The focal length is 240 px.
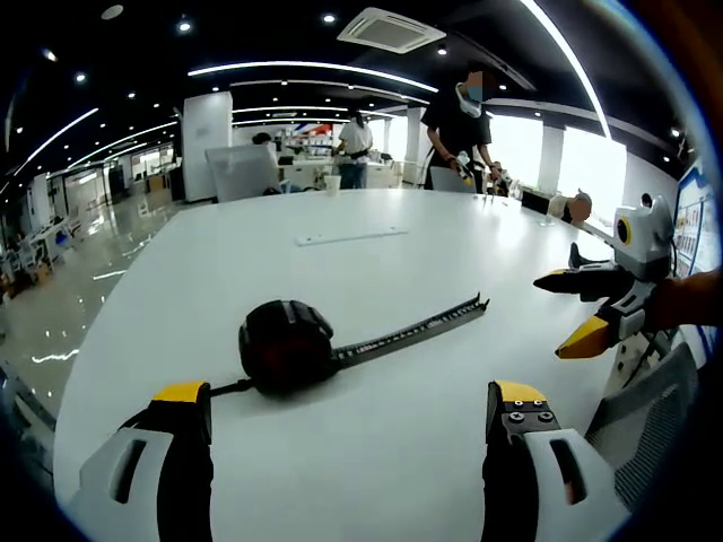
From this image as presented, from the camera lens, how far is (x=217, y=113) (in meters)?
3.595

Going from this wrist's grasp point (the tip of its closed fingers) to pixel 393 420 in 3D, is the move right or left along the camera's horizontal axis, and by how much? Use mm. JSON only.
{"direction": "right", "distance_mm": 32}

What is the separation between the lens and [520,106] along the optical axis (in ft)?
11.091

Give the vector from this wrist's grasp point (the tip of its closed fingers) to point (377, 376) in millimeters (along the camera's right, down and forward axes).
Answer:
(20, 54, 126)

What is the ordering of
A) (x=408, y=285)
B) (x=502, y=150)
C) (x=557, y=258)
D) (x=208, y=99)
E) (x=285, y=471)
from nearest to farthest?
(x=285, y=471) → (x=408, y=285) → (x=557, y=258) → (x=208, y=99) → (x=502, y=150)

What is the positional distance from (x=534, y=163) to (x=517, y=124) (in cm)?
100.8

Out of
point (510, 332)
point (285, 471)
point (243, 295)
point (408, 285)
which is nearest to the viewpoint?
point (285, 471)

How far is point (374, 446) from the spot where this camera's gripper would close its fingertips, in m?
0.112

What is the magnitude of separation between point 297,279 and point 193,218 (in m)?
0.684

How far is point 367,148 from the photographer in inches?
114.05

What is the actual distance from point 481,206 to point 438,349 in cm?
113.3

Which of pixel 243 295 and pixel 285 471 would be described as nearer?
pixel 285 471

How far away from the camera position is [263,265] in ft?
1.458

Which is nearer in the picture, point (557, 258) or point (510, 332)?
point (510, 332)

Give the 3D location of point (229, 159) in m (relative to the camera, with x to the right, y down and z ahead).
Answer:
(-0.641, -0.576, 0.989)

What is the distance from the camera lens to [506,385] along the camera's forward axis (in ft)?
0.324

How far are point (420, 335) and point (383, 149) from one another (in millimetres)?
6523

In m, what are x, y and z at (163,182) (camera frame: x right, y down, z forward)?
(-4.350, -2.051, 3.762)

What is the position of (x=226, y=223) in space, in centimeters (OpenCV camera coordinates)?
(-42.7, -16.5, 69.1)

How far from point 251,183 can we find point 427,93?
5.439 metres

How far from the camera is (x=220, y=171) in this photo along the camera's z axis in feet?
3.083

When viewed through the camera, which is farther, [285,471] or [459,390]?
[459,390]

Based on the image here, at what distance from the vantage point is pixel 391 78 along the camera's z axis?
11.615 ft

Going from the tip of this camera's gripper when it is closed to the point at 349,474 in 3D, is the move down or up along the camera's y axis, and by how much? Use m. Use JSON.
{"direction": "down", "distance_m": 0.110}

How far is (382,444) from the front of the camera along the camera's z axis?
0.172 meters

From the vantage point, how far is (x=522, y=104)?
10.336 ft

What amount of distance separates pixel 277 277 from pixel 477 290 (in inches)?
14.34
